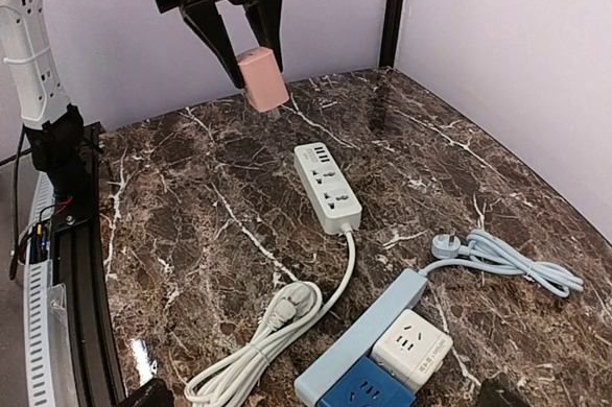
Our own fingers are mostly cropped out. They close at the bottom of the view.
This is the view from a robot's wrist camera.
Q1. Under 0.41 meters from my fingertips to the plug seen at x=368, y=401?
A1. yes

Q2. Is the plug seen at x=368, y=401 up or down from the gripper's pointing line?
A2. down

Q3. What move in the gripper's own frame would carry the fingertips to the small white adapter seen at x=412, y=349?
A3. right 0.077 meters, down 0.140 meters, forward 0.158 meters

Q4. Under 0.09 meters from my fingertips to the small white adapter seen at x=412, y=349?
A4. no

